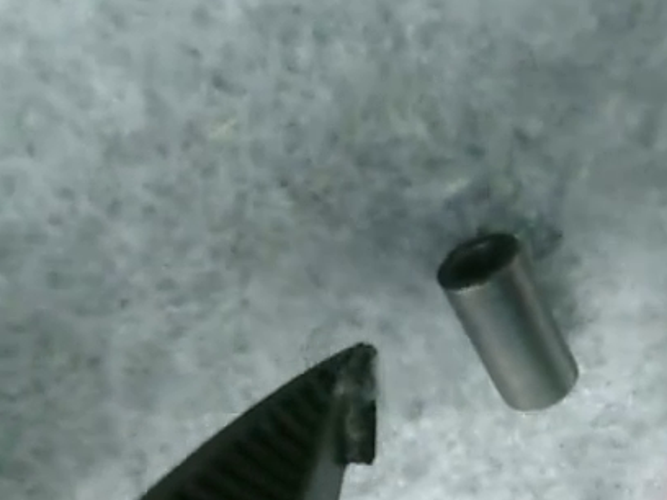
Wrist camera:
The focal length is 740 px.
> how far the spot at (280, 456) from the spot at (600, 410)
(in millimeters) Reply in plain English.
The distance is about 101 mm.
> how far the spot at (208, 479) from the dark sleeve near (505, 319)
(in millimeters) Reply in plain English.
The distance is about 69 mm.
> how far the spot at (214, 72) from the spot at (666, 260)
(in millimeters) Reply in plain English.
The distance is about 108 mm.
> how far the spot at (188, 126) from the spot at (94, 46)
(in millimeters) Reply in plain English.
The distance is about 19 mm.
